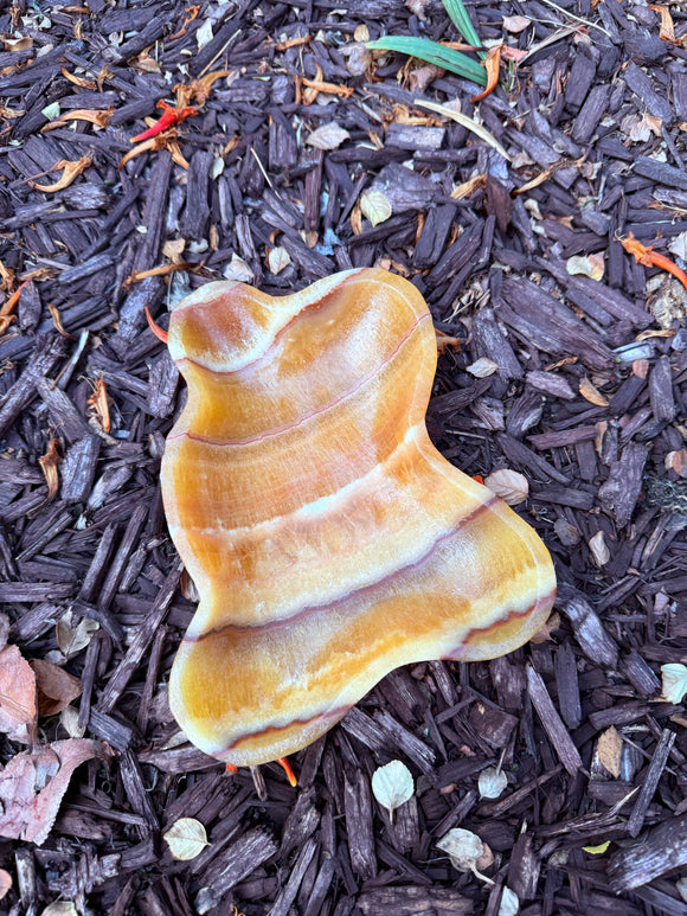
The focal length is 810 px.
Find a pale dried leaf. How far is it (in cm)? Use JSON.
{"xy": [392, 785], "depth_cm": 29.2}
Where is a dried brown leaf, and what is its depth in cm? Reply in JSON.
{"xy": [53, 687], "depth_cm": 30.2}
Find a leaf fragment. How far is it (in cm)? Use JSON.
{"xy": [432, 55], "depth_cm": 35.7}
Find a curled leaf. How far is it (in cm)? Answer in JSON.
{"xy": [51, 468], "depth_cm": 32.5}
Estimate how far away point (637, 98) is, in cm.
35.5
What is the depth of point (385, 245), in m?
0.349
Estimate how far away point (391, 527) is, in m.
0.303
